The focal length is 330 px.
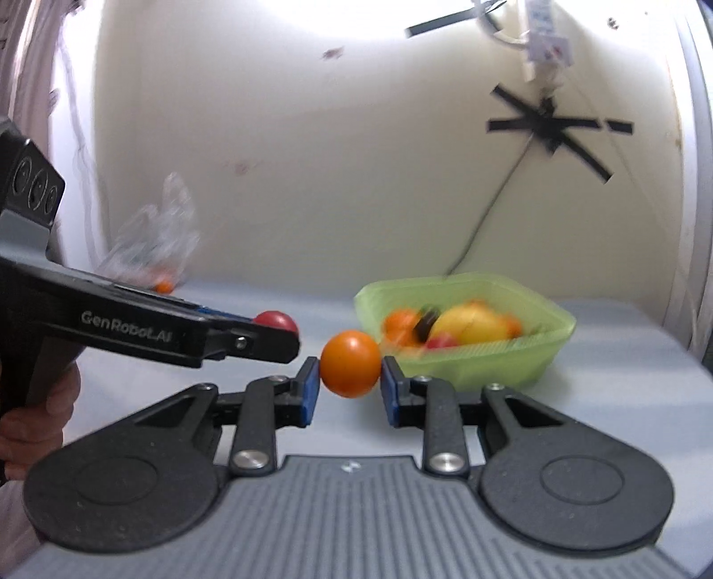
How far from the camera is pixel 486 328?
0.722 feet

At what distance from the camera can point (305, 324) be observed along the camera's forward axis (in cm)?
40.5

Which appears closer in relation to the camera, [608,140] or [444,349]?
[444,349]

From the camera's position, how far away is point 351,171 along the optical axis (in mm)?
473

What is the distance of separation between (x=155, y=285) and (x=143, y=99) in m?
0.449

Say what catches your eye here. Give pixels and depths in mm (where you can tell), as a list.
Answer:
- clear plastic bag [152,250]
- orange fruit [351,363]: 129 mm

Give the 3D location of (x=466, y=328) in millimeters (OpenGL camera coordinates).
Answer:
(82, -29, -223)

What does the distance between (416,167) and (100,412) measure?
476 millimetres

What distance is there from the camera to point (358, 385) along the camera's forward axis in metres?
0.128

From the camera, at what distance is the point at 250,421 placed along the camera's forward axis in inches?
2.83

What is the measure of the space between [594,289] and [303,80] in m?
0.545

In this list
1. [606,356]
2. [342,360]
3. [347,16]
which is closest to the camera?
[342,360]

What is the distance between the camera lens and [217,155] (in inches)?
21.46

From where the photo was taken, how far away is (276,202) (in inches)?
20.98

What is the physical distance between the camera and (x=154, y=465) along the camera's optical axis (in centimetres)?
4.9

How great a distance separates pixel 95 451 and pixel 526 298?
336 millimetres

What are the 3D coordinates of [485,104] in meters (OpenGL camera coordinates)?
(0.183, 0.248, -0.374)

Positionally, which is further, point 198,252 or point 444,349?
point 198,252
